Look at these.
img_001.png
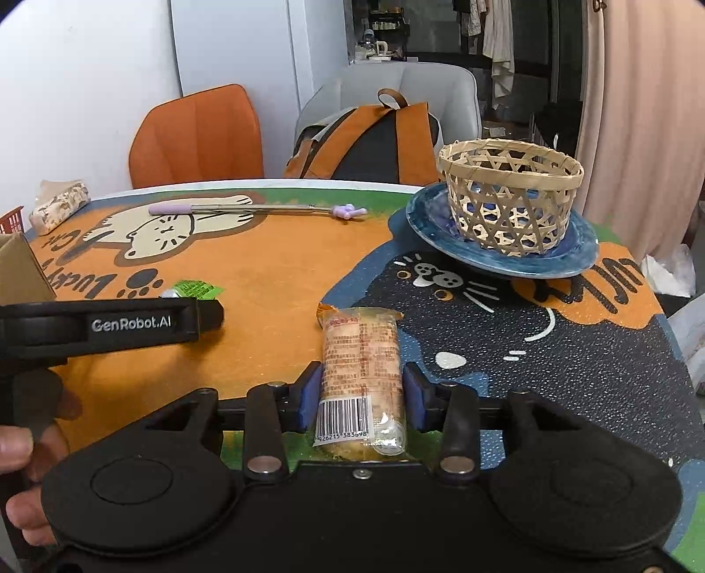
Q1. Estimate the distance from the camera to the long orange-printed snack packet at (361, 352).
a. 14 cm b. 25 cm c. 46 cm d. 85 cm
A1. a. 14 cm

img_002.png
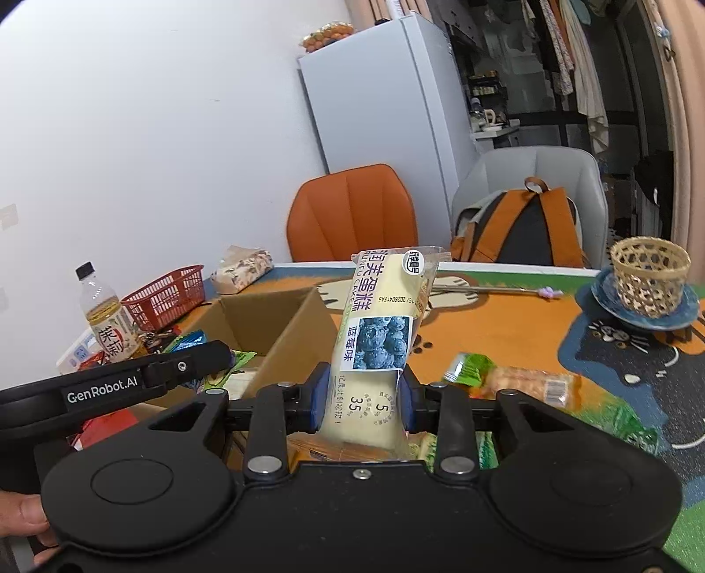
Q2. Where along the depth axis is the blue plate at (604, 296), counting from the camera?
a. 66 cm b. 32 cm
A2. b. 32 cm

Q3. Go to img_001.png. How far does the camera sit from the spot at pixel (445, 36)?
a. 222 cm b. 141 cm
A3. a. 222 cm

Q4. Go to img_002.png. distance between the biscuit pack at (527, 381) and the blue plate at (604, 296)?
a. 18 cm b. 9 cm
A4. a. 18 cm

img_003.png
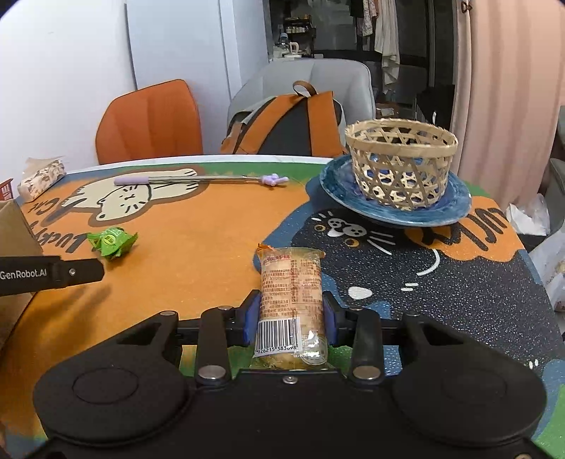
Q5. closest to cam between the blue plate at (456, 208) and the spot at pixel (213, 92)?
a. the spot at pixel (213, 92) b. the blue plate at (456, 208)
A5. b. the blue plate at (456, 208)

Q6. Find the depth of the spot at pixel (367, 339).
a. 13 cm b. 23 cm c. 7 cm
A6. c. 7 cm

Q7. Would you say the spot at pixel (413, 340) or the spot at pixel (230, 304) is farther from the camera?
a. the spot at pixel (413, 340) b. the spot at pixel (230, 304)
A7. b. the spot at pixel (230, 304)

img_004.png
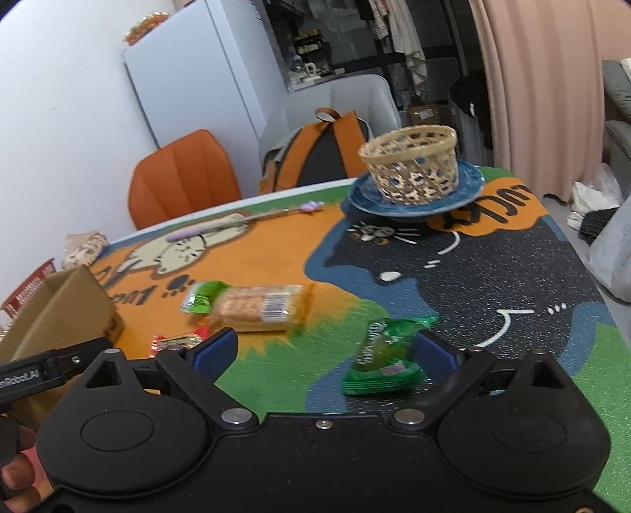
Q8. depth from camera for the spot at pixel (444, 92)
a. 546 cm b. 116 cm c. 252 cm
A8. c. 252 cm

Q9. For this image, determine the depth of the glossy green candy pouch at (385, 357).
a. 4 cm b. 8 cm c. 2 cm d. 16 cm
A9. d. 16 cm

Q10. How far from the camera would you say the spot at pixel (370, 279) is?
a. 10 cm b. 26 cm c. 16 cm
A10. b. 26 cm

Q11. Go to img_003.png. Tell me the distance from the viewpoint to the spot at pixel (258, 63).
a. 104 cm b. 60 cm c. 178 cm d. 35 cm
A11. a. 104 cm

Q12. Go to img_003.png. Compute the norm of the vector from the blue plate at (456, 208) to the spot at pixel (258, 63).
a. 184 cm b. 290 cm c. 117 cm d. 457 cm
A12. c. 117 cm

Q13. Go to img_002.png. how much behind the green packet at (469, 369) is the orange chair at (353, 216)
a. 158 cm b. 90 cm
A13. b. 90 cm

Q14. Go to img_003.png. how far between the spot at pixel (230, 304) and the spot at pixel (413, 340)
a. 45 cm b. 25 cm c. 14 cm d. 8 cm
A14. c. 14 cm

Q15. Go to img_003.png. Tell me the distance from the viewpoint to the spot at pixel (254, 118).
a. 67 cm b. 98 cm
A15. a. 67 cm

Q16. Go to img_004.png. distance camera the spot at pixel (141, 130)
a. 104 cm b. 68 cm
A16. a. 104 cm

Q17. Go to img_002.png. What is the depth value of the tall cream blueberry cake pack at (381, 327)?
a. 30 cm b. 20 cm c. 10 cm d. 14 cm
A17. d. 14 cm

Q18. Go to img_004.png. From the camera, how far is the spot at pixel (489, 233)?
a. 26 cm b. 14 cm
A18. a. 26 cm

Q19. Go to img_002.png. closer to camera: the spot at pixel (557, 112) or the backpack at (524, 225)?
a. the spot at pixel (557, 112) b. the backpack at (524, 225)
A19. b. the backpack at (524, 225)

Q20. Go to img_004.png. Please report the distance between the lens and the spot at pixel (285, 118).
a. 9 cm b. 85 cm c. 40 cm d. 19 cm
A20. b. 85 cm

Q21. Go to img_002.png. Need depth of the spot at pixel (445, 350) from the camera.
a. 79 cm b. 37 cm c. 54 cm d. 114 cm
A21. b. 37 cm

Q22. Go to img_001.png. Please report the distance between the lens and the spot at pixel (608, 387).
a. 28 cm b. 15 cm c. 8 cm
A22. b. 15 cm

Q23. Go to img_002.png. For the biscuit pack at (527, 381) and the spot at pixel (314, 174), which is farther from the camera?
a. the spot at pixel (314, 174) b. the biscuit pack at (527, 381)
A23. a. the spot at pixel (314, 174)

